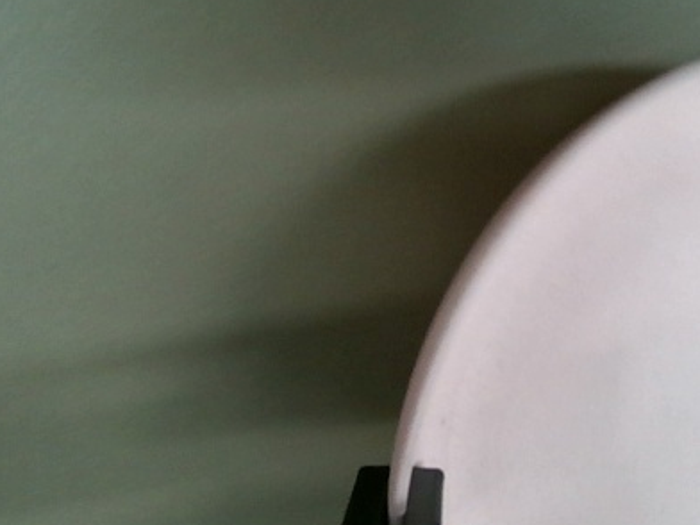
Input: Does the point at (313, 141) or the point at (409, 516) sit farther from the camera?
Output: the point at (313, 141)
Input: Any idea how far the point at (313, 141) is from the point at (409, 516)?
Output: 9.4cm
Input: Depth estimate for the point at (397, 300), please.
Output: 19.7cm
